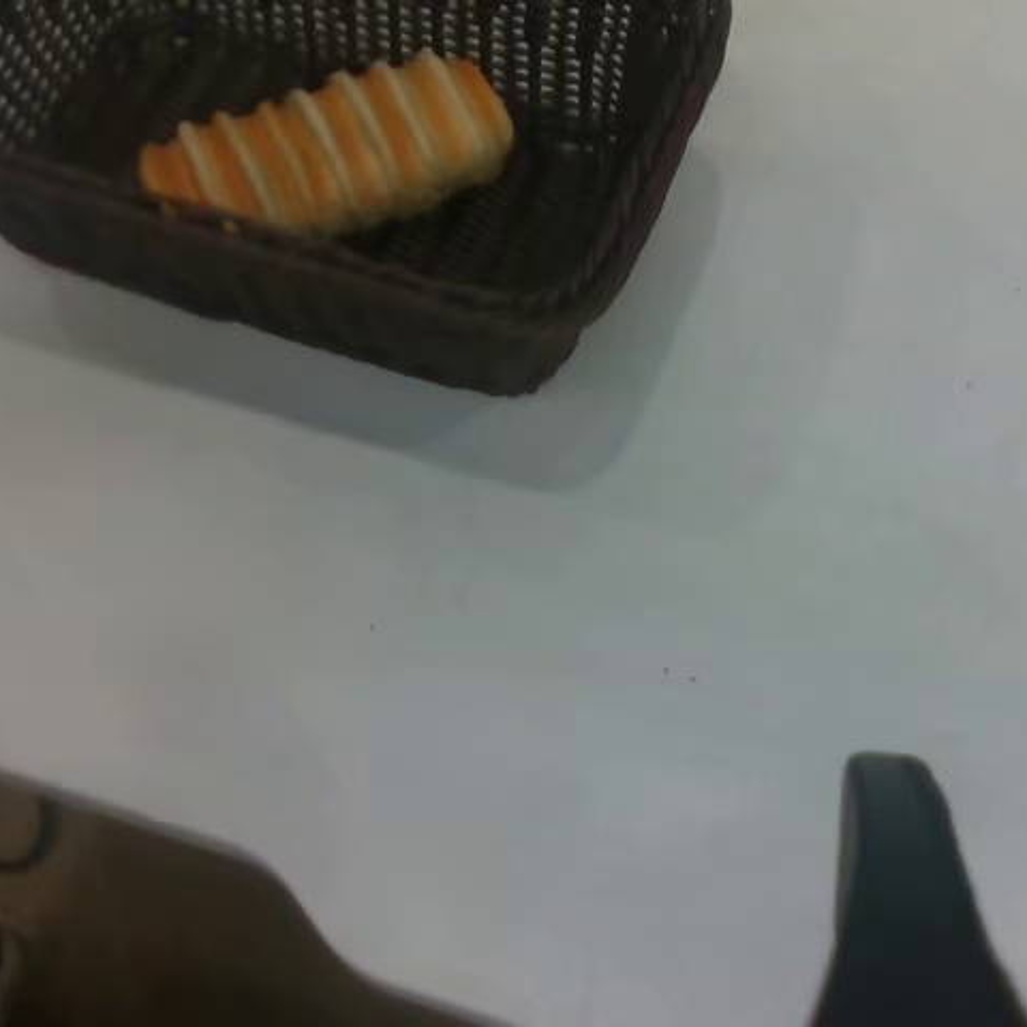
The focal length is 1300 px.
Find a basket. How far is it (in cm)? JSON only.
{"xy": [655, 185], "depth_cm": 46.0}
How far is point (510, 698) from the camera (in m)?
0.450
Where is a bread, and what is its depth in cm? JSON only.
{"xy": [324, 146], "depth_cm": 49.5}
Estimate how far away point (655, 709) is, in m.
0.450
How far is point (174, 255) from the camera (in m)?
0.460
